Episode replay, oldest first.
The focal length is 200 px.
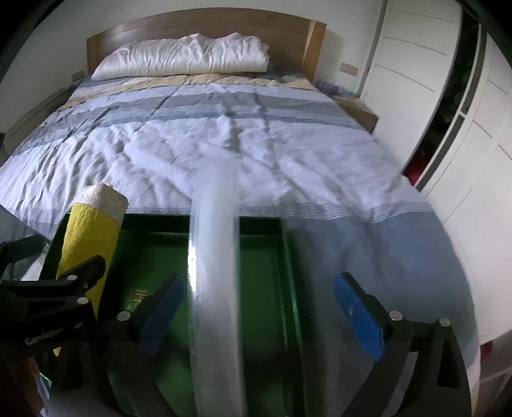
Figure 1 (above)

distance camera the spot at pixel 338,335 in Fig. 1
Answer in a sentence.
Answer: From where the picture was taken, the spot at pixel 338,335 in Fig. 1 is about 15.0 cm away.
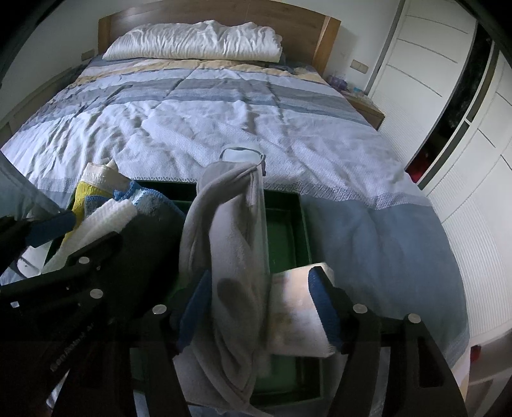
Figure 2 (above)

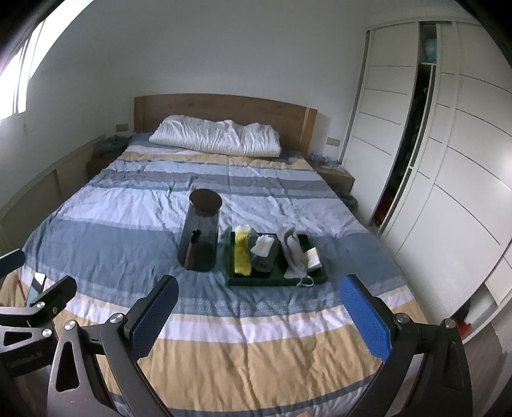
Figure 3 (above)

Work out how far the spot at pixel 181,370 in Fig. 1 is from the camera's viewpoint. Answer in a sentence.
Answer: In camera coordinates, the spot at pixel 181,370 in Fig. 1 has a depth of 11.9 cm.
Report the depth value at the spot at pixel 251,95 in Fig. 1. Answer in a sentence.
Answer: Relative to the camera, the spot at pixel 251,95 in Fig. 1 sits at a depth of 57.1 cm.
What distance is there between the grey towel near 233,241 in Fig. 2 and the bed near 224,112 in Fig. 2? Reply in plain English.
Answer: Straight-line distance, the grey towel near 233,241 in Fig. 2 to the bed near 224,112 in Fig. 2: 35.7 cm.
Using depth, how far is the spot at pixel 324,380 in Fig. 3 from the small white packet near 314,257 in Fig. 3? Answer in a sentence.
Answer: Measured in 3D, the distance from the spot at pixel 324,380 in Fig. 3 to the small white packet near 314,257 in Fig. 3 is 40.3 cm.
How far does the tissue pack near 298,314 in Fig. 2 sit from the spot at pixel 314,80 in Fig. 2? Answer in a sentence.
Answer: The segment joining the spot at pixel 314,80 in Fig. 2 and the tissue pack near 298,314 in Fig. 2 has a length of 105.7 cm.
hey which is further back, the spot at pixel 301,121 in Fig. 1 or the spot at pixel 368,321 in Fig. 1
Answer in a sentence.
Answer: Of the spot at pixel 301,121 in Fig. 1 and the spot at pixel 368,321 in Fig. 1, the one farther from the camera is the spot at pixel 301,121 in Fig. 1.
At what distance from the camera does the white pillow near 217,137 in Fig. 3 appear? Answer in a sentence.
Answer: Looking through the camera, the white pillow near 217,137 in Fig. 3 is about 145.0 cm away.
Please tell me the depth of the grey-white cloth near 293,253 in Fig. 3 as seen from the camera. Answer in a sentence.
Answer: In camera coordinates, the grey-white cloth near 293,253 in Fig. 3 has a depth of 65.7 cm.
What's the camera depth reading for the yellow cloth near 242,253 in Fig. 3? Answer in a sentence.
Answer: The z-distance from the camera to the yellow cloth near 242,253 in Fig. 3 is 64.4 cm.
